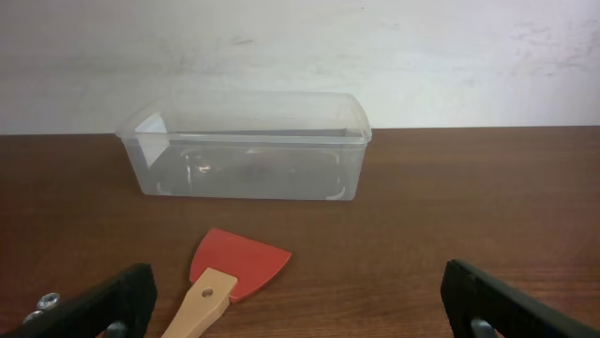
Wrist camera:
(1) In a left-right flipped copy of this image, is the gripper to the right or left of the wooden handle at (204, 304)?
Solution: left
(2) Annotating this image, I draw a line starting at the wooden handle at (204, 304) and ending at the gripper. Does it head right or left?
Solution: right
